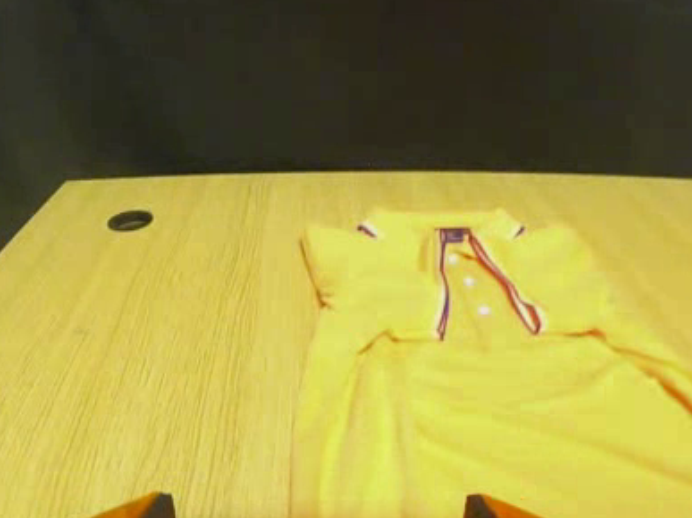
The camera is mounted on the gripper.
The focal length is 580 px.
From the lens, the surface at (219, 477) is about 0.33 meters away.
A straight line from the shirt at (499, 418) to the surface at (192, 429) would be 0.21 meters long.
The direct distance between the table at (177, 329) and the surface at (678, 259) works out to 0.55 meters.
